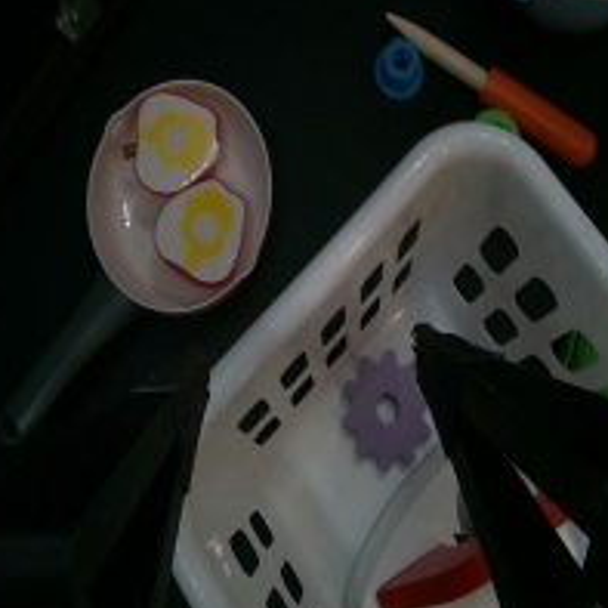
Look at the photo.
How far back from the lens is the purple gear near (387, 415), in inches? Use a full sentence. Measured from the camera, the purple gear near (387, 415) is 11.4in away.
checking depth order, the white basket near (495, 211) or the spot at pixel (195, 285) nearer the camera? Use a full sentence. Of the two, the white basket near (495, 211) and the spot at pixel (195, 285), the one nearest the camera is the white basket near (495, 211).
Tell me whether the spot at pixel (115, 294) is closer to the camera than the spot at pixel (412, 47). Yes
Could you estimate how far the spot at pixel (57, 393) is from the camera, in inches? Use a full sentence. From where the picture was taken, the spot at pixel (57, 393) is about 10.6in away.
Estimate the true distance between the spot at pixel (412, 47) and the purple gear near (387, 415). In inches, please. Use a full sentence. A straight line from the spot at pixel (412, 47) to the purple gear near (387, 415) would be 7.4in long.
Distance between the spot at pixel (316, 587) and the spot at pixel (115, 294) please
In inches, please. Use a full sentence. The straight-line distance between the spot at pixel (316, 587) and the spot at pixel (115, 294) is 6.7in.
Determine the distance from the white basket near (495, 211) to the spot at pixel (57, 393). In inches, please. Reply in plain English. Straight-line distance, the white basket near (495, 211) to the spot at pixel (57, 393): 9.5in.
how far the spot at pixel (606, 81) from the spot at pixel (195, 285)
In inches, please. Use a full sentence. The 3D distance between the spot at pixel (606, 81) and the spot at pixel (195, 285) comes to 11.8in.
